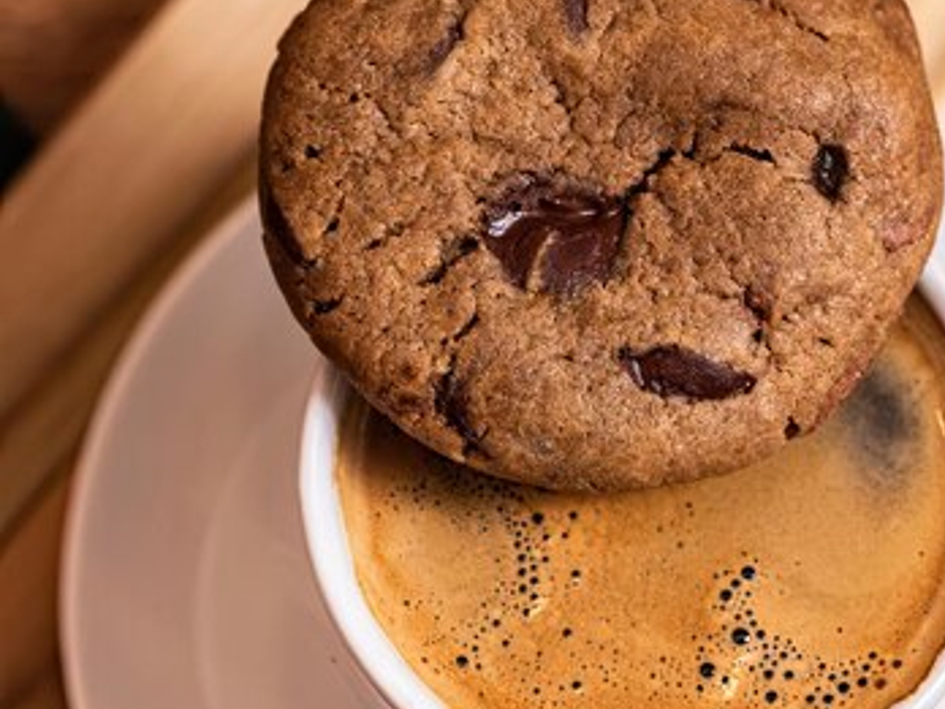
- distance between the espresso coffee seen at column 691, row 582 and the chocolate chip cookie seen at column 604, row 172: 0.053 m.
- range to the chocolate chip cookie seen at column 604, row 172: 0.357 m.
